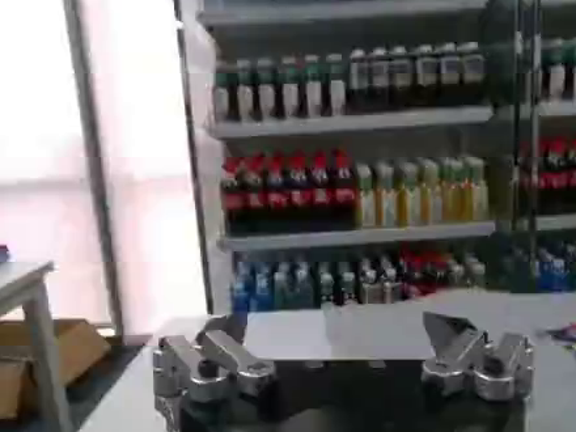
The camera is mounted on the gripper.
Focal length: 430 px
distance camera point x=278, y=173
1: 283 cm 2: 138 cm

2: 138 cm

Compared with point x=394, y=34, is point x=511, y=325 closer to the camera?
1: Yes 2: No

1: Yes

Quick one: depth of point x=327, y=73?
1: 41 cm 2: 91 cm 3: 135 cm 4: 61 cm

3: 135 cm

What distance separates point x=144, y=324 from the camera?
1: 438 cm 2: 219 cm 3: 109 cm 4: 54 cm

2: 219 cm

Give the depth of point x=327, y=283 relative to the camera.
1: 69 cm 2: 292 cm 3: 601 cm 4: 142 cm

4: 142 cm

the camera and point x=474, y=12 less than 70 cm apart?
1: No 2: Yes

1: No

What's the distance between point x=394, y=34 and point x=144, y=324?
1: 621 cm 2: 93 cm 3: 329 cm 4: 175 cm

4: 175 cm

